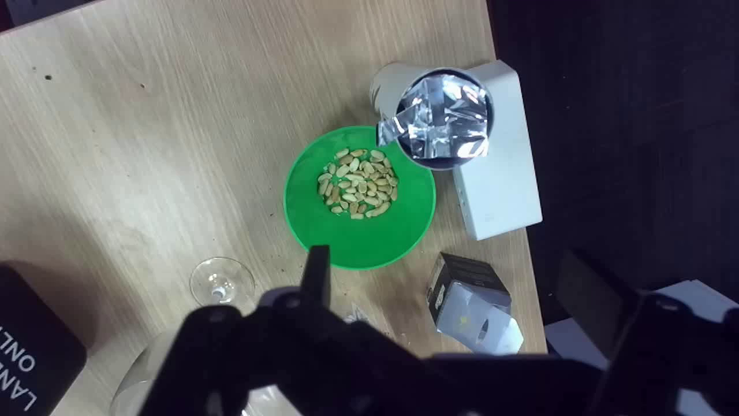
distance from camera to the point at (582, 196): 4 ft
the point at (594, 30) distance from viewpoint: 4 ft
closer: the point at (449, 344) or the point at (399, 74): The point at (399, 74)
